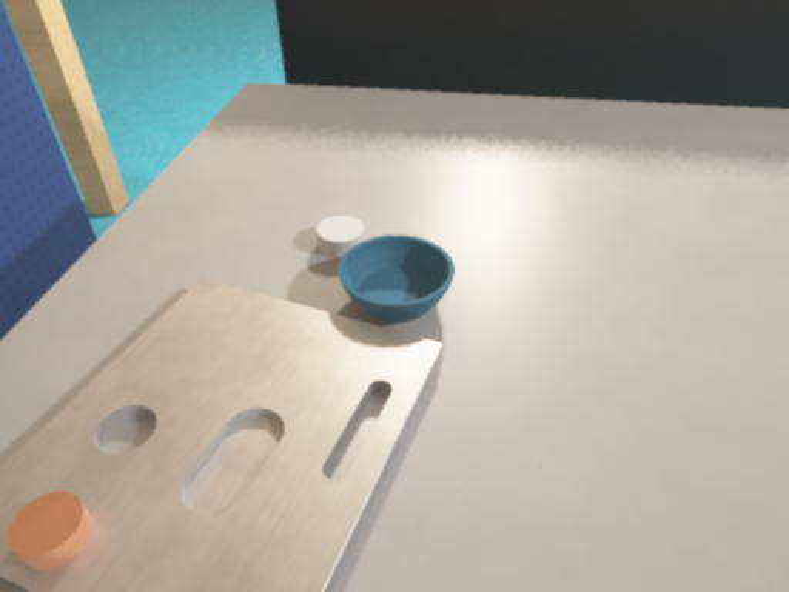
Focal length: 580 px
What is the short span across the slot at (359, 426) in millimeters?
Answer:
14 mm
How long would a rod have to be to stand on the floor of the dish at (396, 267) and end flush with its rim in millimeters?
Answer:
21 mm
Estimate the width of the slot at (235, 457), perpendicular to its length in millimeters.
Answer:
32 mm
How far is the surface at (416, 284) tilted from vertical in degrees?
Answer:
90°
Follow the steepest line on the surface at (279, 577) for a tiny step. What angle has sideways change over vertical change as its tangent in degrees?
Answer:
90°
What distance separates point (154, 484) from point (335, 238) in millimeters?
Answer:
220 mm
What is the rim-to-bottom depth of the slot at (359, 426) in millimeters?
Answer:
11 mm
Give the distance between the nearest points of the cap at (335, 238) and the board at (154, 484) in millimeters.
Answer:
72 mm
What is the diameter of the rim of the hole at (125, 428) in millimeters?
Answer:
31 mm
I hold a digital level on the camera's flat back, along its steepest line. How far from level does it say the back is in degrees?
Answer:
50°
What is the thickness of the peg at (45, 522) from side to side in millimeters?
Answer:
30 mm
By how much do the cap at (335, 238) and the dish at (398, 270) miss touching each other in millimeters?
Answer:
25 mm
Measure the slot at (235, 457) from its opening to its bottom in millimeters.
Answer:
5 mm
